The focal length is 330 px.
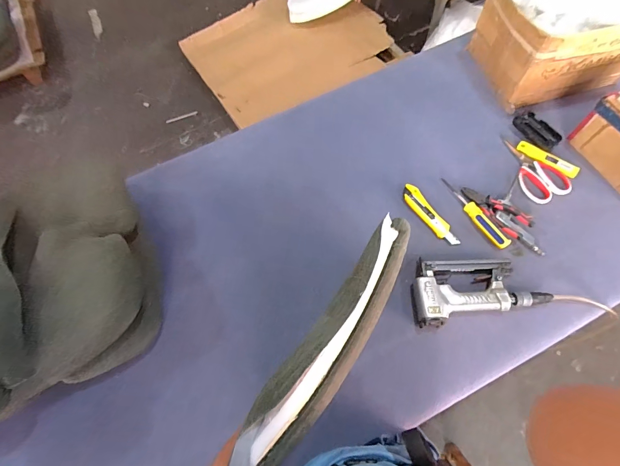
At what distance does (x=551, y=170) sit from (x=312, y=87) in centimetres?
124.9

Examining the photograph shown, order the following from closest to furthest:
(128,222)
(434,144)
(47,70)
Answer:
(128,222) → (434,144) → (47,70)

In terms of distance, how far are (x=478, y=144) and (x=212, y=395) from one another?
31.69 inches

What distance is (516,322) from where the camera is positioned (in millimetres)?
643

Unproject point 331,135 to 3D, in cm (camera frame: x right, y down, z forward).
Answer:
(5.6, -25.9, 88.1)

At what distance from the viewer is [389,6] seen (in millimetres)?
2013

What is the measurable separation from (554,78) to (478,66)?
0.201 meters

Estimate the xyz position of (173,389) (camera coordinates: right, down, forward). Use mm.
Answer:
(-256, 293, 623)

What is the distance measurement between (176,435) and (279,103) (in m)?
1.499

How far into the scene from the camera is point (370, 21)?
184.8 cm

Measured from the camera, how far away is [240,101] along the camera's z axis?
167.4 centimetres

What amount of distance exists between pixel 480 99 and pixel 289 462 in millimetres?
922

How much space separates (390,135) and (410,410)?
2.043 feet

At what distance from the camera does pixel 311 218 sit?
2.601 ft

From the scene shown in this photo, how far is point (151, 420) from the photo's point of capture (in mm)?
611

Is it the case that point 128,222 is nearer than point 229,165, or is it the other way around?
point 128,222

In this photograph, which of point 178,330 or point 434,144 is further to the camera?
point 434,144

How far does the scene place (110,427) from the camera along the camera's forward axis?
61.2 cm

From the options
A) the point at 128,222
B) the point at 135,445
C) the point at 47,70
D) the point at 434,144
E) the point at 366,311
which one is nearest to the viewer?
the point at 366,311

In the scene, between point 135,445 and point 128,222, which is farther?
point 128,222

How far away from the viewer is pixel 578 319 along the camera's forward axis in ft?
2.142

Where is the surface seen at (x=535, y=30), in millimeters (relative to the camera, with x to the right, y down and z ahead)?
(462, -415, 682)

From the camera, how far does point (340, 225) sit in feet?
2.507
